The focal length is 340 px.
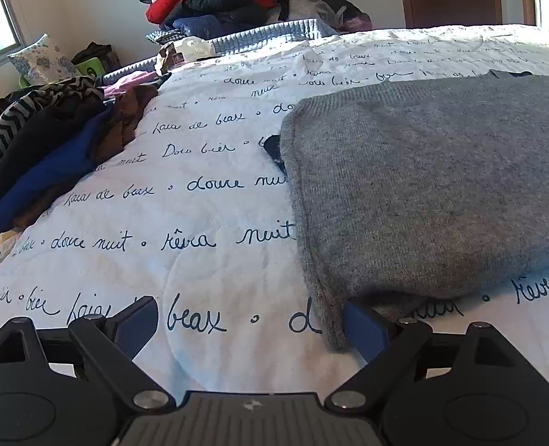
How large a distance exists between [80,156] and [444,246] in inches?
15.12

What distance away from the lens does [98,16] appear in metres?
2.065

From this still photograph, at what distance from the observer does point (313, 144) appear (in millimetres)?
247

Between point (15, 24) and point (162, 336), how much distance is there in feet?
8.865

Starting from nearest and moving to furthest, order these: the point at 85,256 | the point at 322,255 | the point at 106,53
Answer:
the point at 322,255
the point at 85,256
the point at 106,53

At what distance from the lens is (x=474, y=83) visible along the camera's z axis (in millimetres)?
320

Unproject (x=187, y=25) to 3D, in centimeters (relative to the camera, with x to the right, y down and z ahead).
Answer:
(-44.3, -104.7, 151.3)

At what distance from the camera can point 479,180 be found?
7.19 inches

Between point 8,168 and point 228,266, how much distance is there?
36.3 centimetres

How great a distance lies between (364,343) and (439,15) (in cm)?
277.2

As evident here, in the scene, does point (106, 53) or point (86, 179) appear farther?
point (106, 53)

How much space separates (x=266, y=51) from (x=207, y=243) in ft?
1.902

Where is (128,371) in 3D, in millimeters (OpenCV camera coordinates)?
(-33, 34, 66)

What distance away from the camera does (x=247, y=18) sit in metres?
1.549

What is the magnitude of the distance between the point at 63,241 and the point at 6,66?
2255 mm

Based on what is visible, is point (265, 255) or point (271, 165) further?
point (271, 165)

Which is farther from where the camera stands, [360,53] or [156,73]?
[156,73]

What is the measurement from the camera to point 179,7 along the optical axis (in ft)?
4.987

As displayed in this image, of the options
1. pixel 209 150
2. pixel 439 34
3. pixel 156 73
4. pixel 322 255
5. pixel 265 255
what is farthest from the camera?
pixel 156 73

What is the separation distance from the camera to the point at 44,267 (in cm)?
24.4

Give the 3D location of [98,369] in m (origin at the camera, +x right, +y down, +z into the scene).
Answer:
(-0.040, 0.034, 0.065)

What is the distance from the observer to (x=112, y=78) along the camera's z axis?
1025mm

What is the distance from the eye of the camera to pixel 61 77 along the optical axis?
171.8cm
